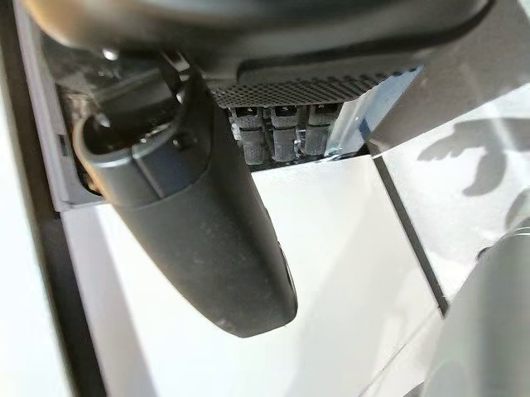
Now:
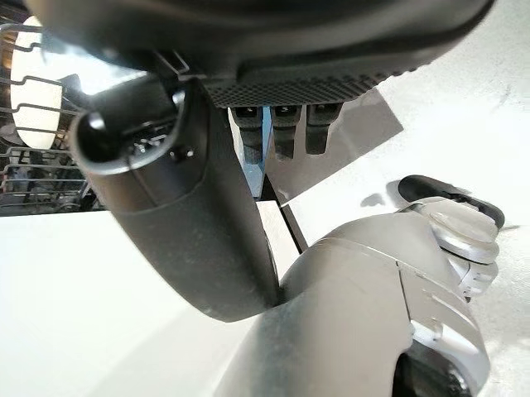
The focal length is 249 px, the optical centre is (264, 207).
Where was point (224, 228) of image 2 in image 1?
on the gripper
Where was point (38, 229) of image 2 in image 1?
hidden
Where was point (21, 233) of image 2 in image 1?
hidden
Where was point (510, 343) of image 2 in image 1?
out of view
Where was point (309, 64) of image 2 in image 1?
on the gripper
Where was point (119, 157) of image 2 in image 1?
on the gripper
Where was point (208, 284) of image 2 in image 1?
on the gripper
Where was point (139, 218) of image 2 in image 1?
on the gripper
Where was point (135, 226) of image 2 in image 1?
on the gripper
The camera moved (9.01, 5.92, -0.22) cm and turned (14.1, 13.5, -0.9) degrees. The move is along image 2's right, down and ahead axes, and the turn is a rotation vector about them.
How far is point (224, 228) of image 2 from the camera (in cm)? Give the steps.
In image 1: it moves with the camera, so can't triangulate
Depth by eye ~ 6.3 cm
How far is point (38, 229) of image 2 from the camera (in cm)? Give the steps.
In image 1: hidden, so can't triangulate
Depth by eye ~ 35.7 cm
